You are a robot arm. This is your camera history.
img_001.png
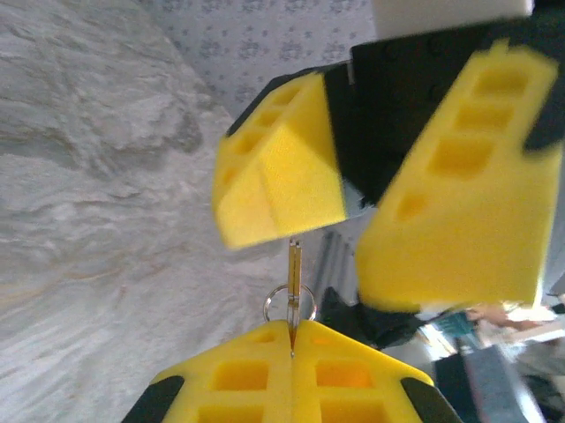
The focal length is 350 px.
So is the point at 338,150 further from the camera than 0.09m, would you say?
yes
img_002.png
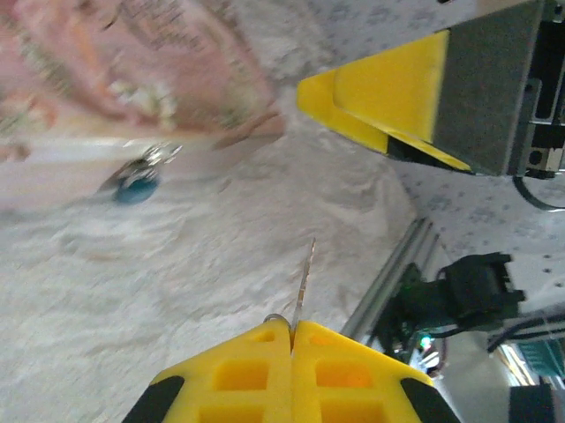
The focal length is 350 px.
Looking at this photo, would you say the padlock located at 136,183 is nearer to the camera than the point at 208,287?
yes
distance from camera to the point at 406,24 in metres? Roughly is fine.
about 0.68m
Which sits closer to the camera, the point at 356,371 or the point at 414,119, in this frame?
the point at 356,371
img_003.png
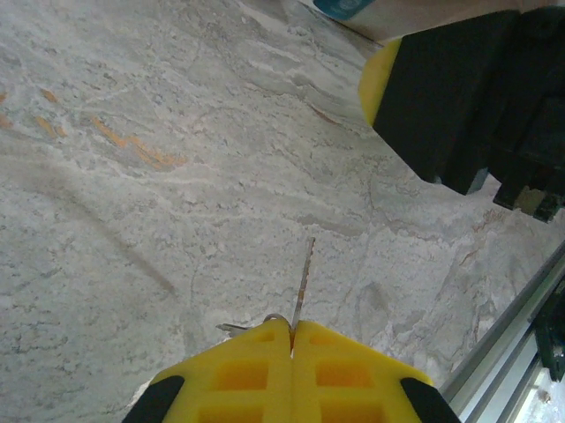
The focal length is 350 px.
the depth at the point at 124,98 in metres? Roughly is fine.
about 0.12m
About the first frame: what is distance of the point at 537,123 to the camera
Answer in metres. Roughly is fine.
about 0.06m
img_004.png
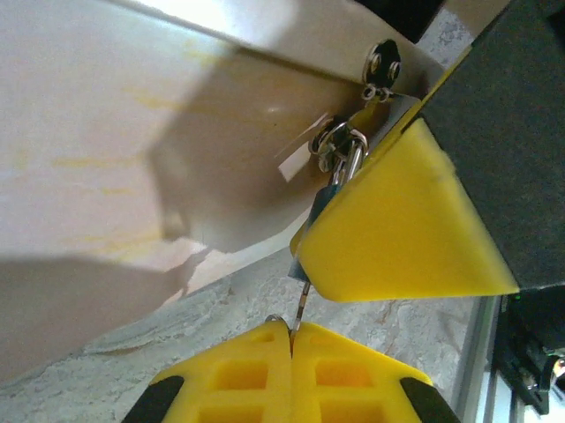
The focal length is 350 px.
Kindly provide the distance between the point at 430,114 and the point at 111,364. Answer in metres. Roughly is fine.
about 0.15m
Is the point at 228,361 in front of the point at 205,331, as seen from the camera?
yes
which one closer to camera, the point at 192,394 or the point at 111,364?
the point at 192,394
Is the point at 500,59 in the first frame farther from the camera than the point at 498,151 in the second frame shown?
no
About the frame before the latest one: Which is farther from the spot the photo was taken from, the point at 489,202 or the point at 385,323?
the point at 489,202
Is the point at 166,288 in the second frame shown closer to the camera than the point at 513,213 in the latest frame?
no
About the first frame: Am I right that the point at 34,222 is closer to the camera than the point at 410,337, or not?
yes
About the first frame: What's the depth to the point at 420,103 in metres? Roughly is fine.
about 0.12m
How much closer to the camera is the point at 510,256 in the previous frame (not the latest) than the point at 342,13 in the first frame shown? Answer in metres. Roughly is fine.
0.31m
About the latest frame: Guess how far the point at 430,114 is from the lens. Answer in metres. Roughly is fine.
about 0.06m
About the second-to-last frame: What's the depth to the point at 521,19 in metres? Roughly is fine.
about 0.11m
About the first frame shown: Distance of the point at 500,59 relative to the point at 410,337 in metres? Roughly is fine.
about 0.45m
